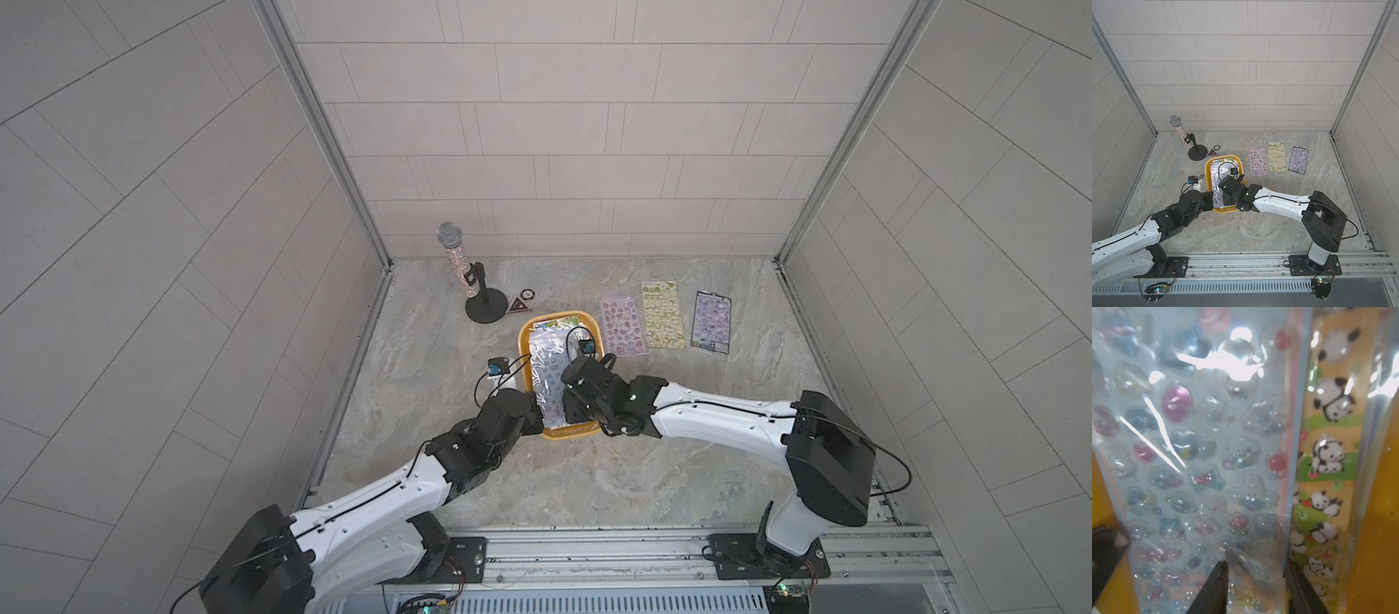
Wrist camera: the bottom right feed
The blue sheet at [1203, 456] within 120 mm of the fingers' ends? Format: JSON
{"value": true}

